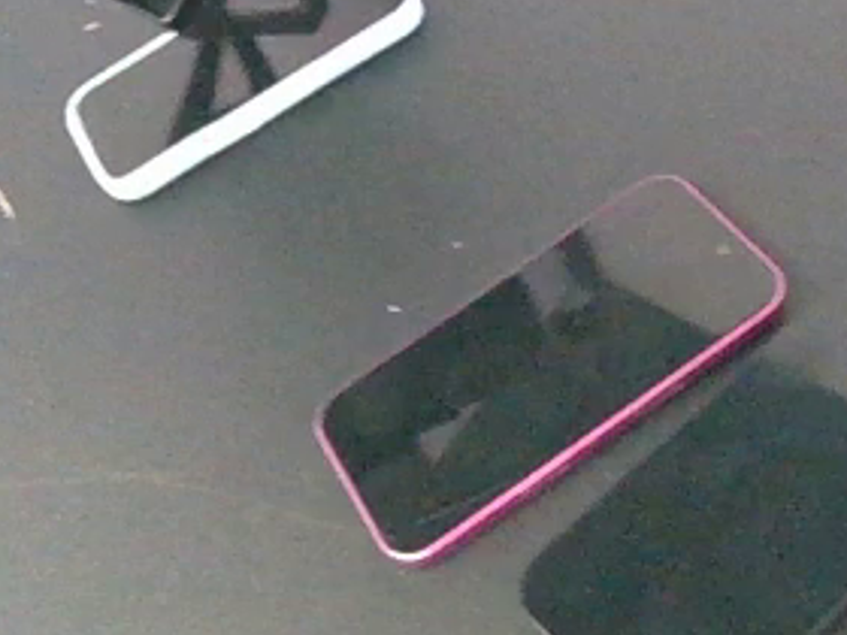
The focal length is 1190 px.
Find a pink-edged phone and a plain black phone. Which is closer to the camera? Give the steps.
Pink-edged phone: pixel (612, 322), depth ≈ 37.9 cm
Plain black phone: pixel (739, 542), depth ≈ 32.4 cm
Compare the depths: 32.4 < 37.9
Answer: plain black phone
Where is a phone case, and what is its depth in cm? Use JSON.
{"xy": [760, 322], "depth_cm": 36.4}
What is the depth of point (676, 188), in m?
0.405
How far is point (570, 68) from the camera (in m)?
0.458
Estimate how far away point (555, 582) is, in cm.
33.2
